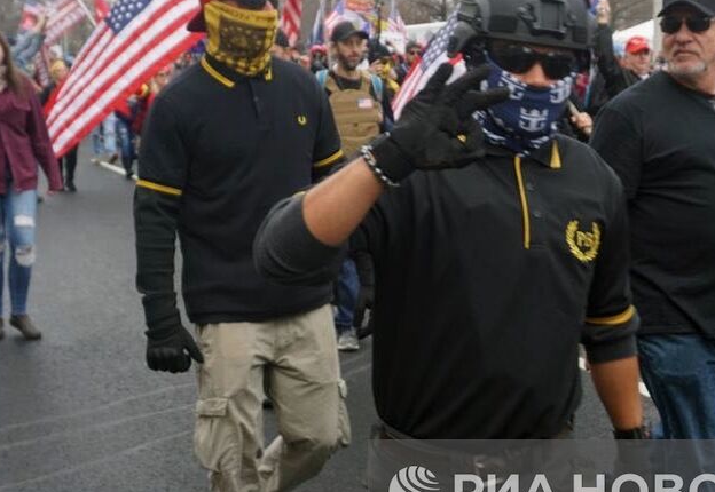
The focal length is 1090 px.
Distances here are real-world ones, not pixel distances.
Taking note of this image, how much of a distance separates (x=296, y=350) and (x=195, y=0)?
2.62m

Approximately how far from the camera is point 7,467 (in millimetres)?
5171

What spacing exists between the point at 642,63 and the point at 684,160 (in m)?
7.43

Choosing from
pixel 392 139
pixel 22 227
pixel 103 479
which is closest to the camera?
pixel 392 139

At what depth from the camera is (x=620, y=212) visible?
242 cm

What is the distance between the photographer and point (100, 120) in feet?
19.4

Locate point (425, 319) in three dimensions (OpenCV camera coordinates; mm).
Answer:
(143, 154, 2275)

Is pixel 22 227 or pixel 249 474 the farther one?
pixel 22 227

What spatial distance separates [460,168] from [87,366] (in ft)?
16.8

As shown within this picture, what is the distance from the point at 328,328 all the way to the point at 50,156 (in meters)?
4.22

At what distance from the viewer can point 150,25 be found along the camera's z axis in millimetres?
5721

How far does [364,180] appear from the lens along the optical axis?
2044 millimetres

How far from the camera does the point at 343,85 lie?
24.1 feet

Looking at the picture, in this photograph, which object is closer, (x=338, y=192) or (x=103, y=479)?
(x=338, y=192)

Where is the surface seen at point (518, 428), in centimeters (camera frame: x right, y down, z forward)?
(34, 38, 228)

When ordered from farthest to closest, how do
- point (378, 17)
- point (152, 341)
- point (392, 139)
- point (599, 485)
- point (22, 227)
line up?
point (378, 17) → point (22, 227) → point (152, 341) → point (599, 485) → point (392, 139)

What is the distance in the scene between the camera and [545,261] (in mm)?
2249

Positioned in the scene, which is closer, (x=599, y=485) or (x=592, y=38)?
(x=592, y=38)

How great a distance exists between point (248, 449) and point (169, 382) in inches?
122

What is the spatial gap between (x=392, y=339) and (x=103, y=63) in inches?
155

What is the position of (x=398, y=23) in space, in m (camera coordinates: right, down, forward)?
(0.83, -4.53, 21.98)

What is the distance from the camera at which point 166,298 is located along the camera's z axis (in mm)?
3424

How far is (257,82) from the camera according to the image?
3.68 metres
